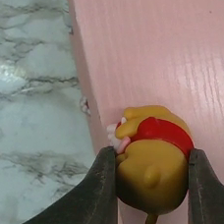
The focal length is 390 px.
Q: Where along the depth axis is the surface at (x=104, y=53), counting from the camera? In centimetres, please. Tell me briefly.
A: The surface at (x=104, y=53) sits 16.6 cm from the camera.
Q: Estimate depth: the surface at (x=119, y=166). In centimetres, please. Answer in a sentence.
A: In camera coordinates, the surface at (x=119, y=166) has a depth of 12.9 cm.
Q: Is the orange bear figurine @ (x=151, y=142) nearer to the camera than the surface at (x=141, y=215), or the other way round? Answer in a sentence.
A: Between the surface at (x=141, y=215) and the orange bear figurine @ (x=151, y=142), the one that comes first in depth is the orange bear figurine @ (x=151, y=142).
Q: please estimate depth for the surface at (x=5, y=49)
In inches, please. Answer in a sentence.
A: From where the picture was taken, the surface at (x=5, y=49) is about 20.4 in away.
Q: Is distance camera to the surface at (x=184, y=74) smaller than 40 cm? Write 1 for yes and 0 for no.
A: 1
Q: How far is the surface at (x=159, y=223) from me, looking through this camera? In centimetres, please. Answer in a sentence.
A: From the lens, the surface at (x=159, y=223) is about 16.8 cm away.
